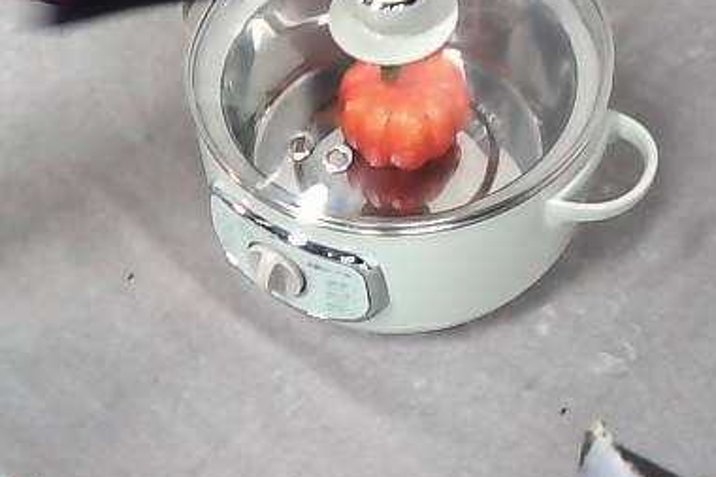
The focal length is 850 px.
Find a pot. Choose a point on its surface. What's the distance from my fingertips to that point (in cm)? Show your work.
Where the fingertips would meet: at (285, 453), depth ≈ 13.4 cm
Pot: at (441, 274), depth ≈ 46.3 cm
Forward = object depth - fingertip depth = 46.3 - 13.4 = 32.9 cm
Right of the fingertips ≈ 8.5 cm
Down from the fingertips ≈ -3.4 cm
Straight-line distance = √(forward² + right² + down²) = √(32.9² + 8.5² + (-3.4)²) = 34.1 cm
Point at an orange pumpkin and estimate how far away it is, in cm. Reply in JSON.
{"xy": [407, 114], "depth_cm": 50.3}
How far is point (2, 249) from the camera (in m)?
0.617
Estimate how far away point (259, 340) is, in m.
0.560
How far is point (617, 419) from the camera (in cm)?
50.7
